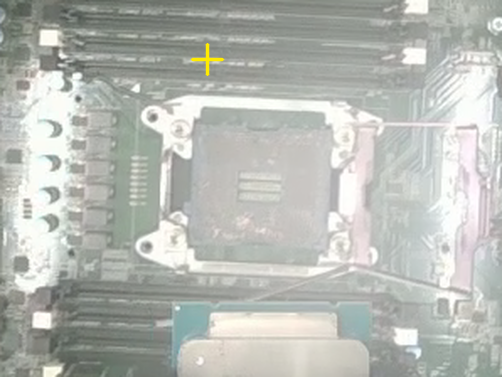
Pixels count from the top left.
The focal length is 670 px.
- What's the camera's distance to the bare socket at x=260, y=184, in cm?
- 28.7 cm
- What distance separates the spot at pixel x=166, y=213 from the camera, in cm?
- 28.7 cm
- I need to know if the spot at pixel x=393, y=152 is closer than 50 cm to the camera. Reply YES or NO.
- YES
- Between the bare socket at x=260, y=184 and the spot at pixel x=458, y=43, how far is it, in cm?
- 10.6 cm
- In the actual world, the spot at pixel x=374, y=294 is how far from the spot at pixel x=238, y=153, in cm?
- 8.4 cm
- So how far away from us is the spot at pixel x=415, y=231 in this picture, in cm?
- 29.4 cm
